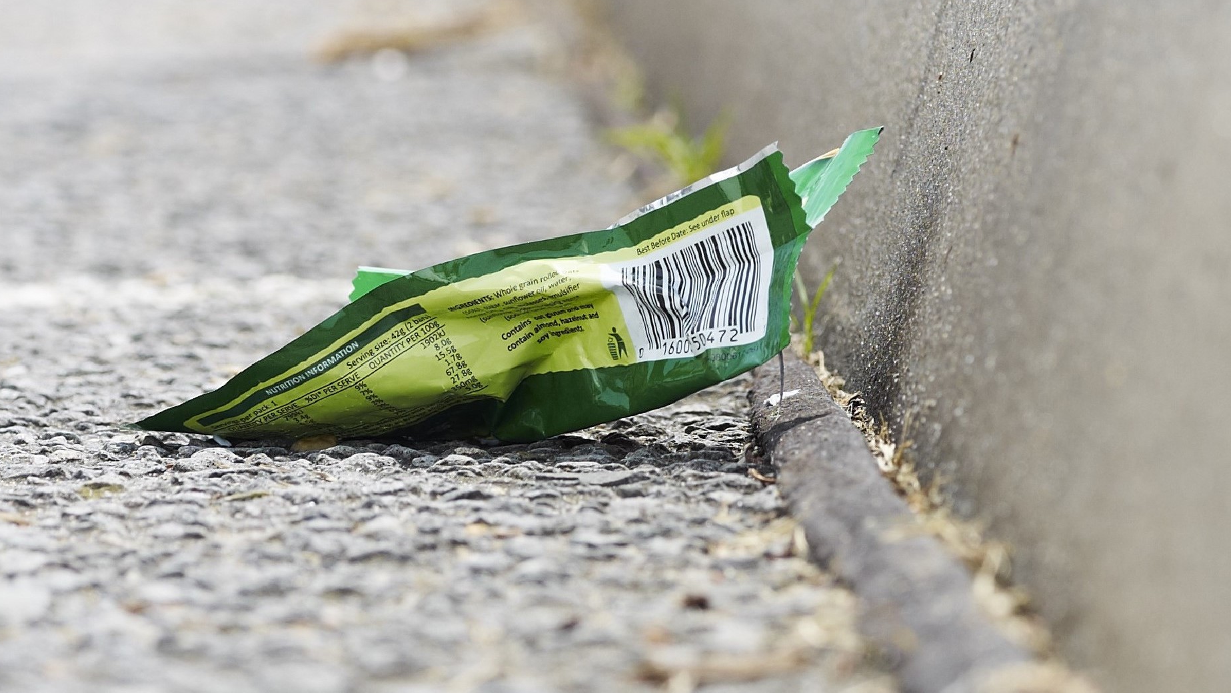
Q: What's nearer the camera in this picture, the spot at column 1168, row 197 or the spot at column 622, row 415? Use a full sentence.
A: In this photo, of the spot at column 1168, row 197 and the spot at column 622, row 415, the one closer to the camera is the spot at column 1168, row 197.
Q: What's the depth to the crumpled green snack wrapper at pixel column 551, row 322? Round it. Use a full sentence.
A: Looking through the camera, the crumpled green snack wrapper at pixel column 551, row 322 is about 53 centimetres away.
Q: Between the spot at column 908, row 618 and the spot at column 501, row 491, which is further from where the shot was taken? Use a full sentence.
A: Seen from the camera, of the spot at column 501, row 491 and the spot at column 908, row 618 the further one is the spot at column 501, row 491.
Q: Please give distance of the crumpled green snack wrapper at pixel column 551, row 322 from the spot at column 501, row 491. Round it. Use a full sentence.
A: The 3D distance between the crumpled green snack wrapper at pixel column 551, row 322 and the spot at column 501, row 491 comes to 4 centimetres.
